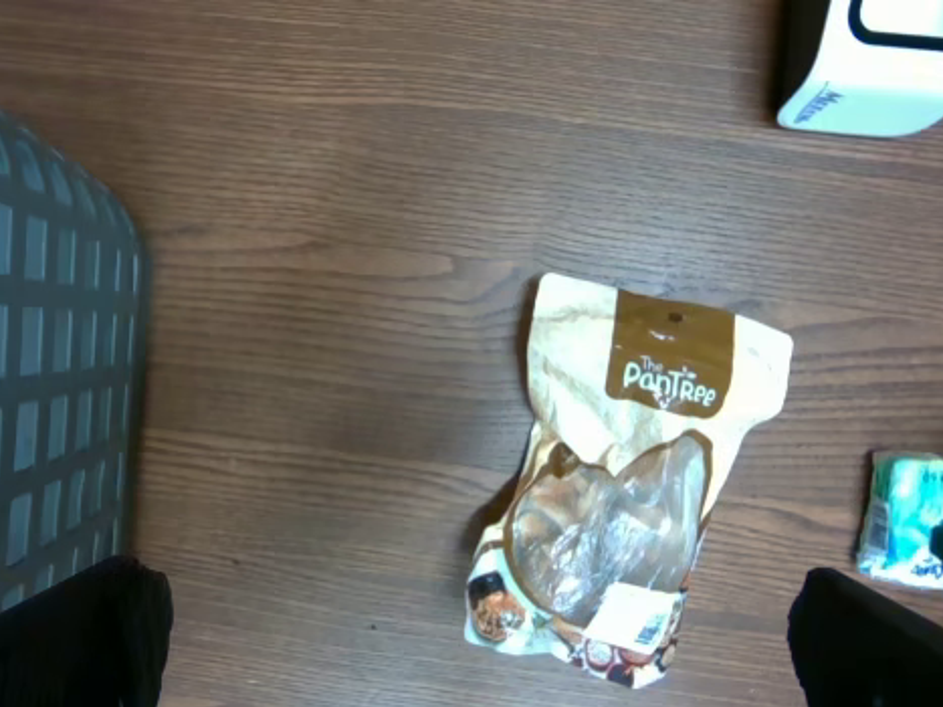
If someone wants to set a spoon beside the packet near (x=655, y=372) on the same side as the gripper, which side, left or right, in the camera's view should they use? left
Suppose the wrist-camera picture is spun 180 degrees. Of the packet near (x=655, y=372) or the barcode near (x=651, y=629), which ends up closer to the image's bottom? the packet
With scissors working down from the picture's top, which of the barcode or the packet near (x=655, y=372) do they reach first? the packet
